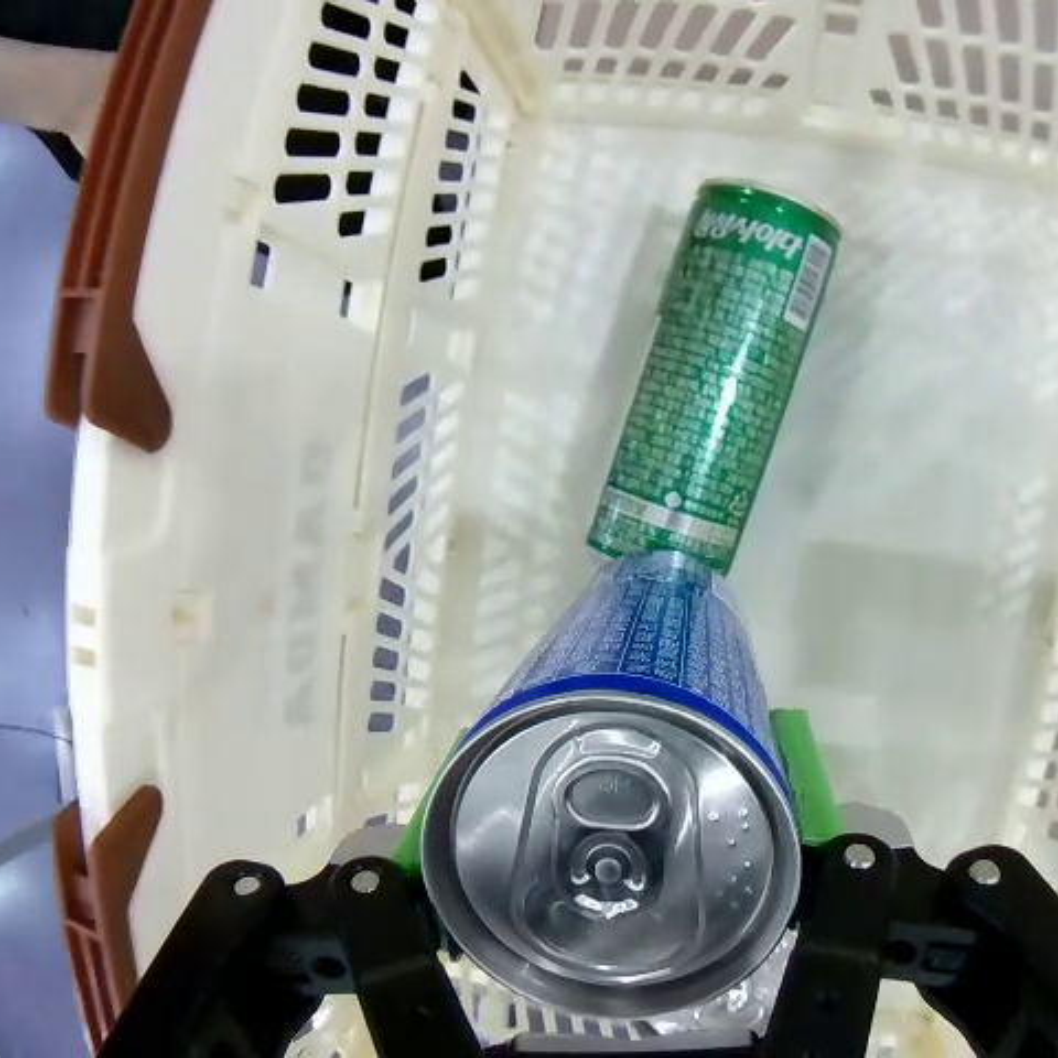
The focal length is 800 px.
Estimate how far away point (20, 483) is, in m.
1.32
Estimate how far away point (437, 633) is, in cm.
30.4
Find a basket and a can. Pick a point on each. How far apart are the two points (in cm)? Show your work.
Basket: pixel (1039, 567), depth ≈ 27.8 cm
Can: pixel (746, 287), depth ≈ 23.7 cm
Offset in the image plane ≈ 14.9 cm
Depth offset = 27.8 − 23.7 = 4.1 cm
Total distance = √(offset in the image plane² + depth offset²) = √(14.9² + 4.1²) = 15.5 cm
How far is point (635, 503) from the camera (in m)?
0.25
